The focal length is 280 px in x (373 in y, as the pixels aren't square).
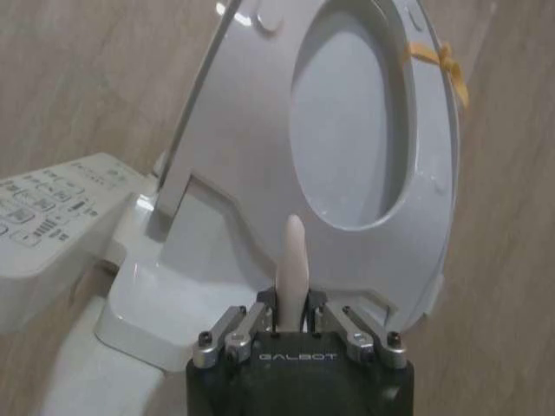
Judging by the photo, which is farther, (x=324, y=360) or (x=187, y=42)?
(x=187, y=42)

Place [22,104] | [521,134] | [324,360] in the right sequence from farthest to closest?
[521,134] > [22,104] > [324,360]

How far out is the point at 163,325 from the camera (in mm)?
295

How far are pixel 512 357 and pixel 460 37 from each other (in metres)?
0.704

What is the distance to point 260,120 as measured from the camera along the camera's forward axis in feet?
1.058

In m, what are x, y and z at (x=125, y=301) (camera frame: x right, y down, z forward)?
(-0.157, 0.069, 0.288)

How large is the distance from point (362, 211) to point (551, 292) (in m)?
0.383

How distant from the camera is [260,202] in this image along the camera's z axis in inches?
13.61

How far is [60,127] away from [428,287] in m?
0.639

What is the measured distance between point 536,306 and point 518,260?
0.081 metres

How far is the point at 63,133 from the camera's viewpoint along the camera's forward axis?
0.498 m

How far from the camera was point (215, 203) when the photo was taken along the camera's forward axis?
345mm

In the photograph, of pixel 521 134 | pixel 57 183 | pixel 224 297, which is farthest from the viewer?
pixel 521 134

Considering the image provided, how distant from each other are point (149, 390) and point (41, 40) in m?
0.503

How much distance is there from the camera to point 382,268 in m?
0.377

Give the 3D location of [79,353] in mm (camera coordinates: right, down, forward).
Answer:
(-178, 95, 252)

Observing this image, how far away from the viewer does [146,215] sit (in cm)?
35.1

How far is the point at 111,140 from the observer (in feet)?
1.712

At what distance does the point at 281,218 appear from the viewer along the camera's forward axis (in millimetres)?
353

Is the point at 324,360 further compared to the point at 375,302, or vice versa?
the point at 375,302

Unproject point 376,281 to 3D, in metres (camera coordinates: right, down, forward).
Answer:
(0.135, 0.070, 0.380)

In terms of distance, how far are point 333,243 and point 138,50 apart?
46.3cm
